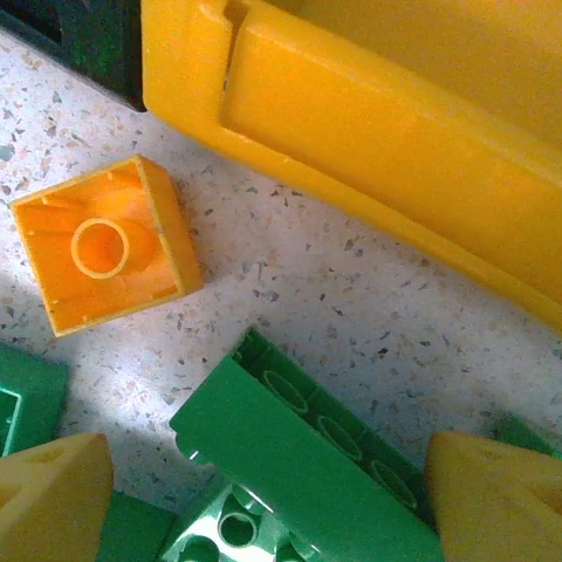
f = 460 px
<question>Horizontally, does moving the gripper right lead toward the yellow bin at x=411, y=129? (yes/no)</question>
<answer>Yes</answer>
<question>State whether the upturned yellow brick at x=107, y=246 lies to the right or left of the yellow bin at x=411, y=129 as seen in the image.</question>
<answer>left</answer>
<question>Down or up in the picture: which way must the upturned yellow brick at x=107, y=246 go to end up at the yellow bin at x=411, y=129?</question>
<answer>up</answer>
